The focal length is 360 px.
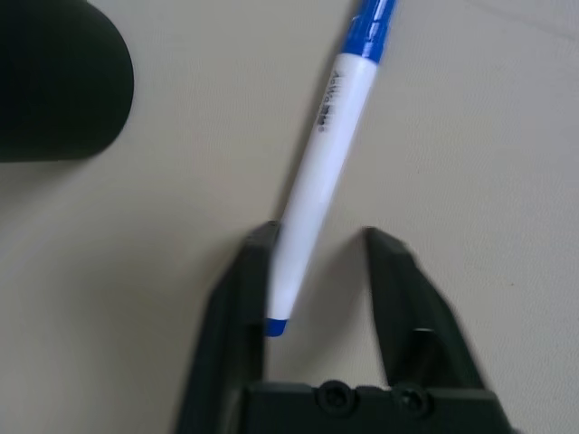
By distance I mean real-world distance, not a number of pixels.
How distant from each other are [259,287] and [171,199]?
0.080 meters

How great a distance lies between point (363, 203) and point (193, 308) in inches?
3.43

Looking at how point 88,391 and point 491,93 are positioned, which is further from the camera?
point 88,391

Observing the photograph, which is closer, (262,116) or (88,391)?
(262,116)

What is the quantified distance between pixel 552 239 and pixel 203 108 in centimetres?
14.0

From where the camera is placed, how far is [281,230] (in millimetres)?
134

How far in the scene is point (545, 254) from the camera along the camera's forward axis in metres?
0.126

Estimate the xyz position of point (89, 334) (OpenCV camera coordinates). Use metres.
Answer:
(-0.097, 0.056, 0.171)

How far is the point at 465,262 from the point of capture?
0.132 m

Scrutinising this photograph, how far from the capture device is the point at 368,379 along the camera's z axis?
0.478 feet

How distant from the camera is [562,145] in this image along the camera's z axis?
120 mm

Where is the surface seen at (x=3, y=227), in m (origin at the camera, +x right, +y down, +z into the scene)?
(-0.140, 0.004, 0.173)

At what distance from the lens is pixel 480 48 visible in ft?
0.397

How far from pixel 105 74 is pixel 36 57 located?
0.101ft

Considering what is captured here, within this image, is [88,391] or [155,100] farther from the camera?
[88,391]

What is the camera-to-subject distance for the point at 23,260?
0.567ft

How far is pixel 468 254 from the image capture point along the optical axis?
131mm

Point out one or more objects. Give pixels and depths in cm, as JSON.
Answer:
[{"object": "pen", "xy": [322, 163], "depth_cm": 12.7}]
